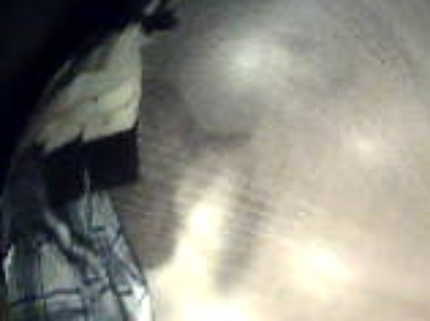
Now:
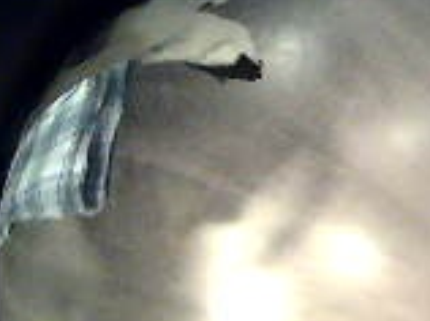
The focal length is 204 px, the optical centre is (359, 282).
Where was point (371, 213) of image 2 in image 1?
[393, 316]
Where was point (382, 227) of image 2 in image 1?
[398, 320]
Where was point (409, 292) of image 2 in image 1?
out of view
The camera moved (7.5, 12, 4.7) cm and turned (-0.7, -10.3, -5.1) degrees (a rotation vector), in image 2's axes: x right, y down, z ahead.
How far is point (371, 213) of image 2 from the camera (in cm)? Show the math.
Same point in image 1: (393, 316)
Lens distortion: small
Without the rotation = (393, 316) rotated by (0.7, 10.3, 5.1) degrees = (429, 320)
Shift in y = 320 - 213 = 107 px
Pixels from centre = 320 - 282 = 38 px
Depth = (focal length * move down - pixels from centre * move ahead) / shift = (204 * 12 - 38 * 4.7) / 107 = (2448 - 178.6) / 107 = 2269.4 / 107 = 21.2 cm
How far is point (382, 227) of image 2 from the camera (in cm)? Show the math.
Same point in image 1: (398, 320)
Lens distortion: small
Without the rotation = (398, 320) rotated by (0.7, 10.3, 5.1) degrees = (434, 324)
Shift in y = 324 - 227 = 97 px
Pixels from centre = 324 - 282 = 42 px
Depth = (focal length * move down - pixels from centre * move ahead) / shift = (204 * 12 - 42 * 4.7) / 97 = (2448 - 197.4) / 97 = 2250.6 / 97 = 23.2 cm
